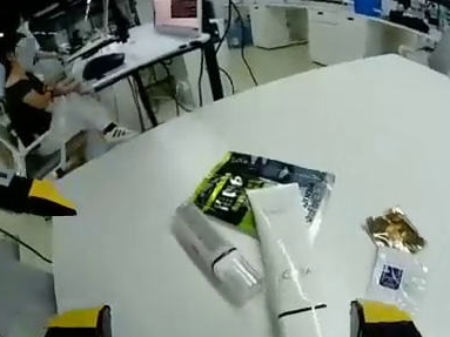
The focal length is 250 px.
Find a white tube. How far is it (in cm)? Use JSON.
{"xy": [277, 203], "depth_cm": 27.0}
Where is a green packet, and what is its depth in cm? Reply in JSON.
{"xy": [221, 197], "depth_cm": 30.5}
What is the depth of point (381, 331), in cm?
7.1
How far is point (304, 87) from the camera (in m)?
0.504
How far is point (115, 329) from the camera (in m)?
0.208
